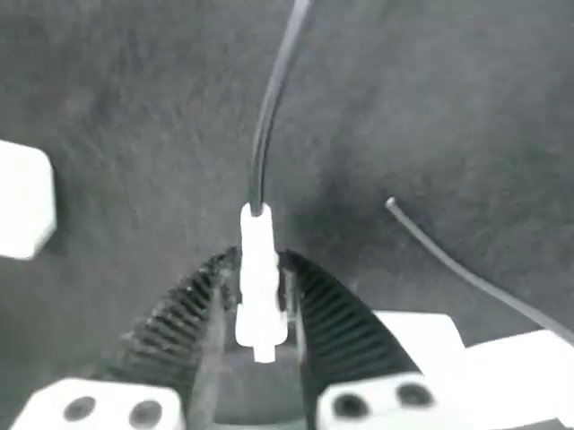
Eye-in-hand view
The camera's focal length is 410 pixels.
Estimate how far point column 552, row 249 lies from point column 461, row 356 in the physical scene.
a: 0.029 metres
b: 0.118 metres
c: 0.014 metres
d: 0.058 metres
Answer:
d
camera to point column 411, row 264 distance pls
a: 0.073 metres
b: 0.017 metres
c: 0.151 metres
d: 0.035 metres
Answer:
c
Depth to point column 137, row 410, please.
a: 0.075 metres
b: 0.136 metres
Answer:
a
Please identify which of point column 222, row 399 and point column 552, row 249 is nearest the camera.
a: point column 222, row 399
b: point column 552, row 249
Answer:
b
Compare the depth of point column 352, row 212 and point column 461, row 356; which is closer to the camera?
a: point column 461, row 356
b: point column 352, row 212
Answer:
b
So how far away from us is point column 568, row 371 in this picture?
a: 0.265 metres
b: 0.153 metres
c: 0.051 metres
d: 0.089 metres
Answer:
b
Between point column 222, row 399 and point column 352, row 212, how far is it?
a: 0.231 metres
b: 0.034 metres
c: 0.064 metres
d: 0.122 metres
Answer:
d
For the log: distance between point column 137, row 410 and point column 411, row 264?
a: 0.233 metres
b: 0.108 metres
c: 0.505 metres
Answer:
b
